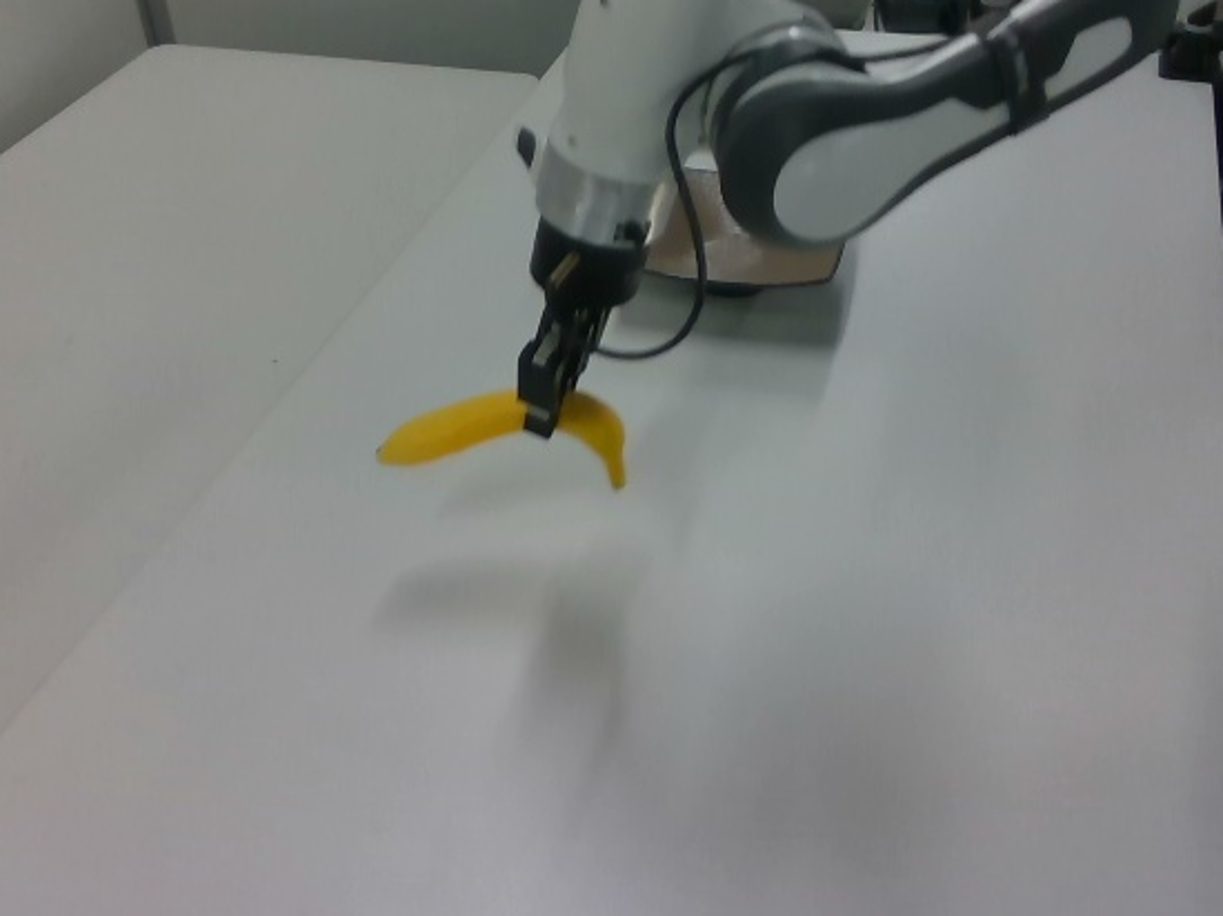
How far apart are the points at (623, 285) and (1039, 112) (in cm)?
26.9
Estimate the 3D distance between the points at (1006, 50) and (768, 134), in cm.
13.0
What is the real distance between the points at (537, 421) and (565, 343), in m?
0.082
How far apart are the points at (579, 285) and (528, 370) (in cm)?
6.5
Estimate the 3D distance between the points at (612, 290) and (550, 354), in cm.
5.9
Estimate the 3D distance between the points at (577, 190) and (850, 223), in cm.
16.9
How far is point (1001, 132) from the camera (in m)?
0.739
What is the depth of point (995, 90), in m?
0.720
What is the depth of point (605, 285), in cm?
86.8
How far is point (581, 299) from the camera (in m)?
0.873
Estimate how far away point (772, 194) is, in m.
0.731
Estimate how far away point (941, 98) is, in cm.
71.7
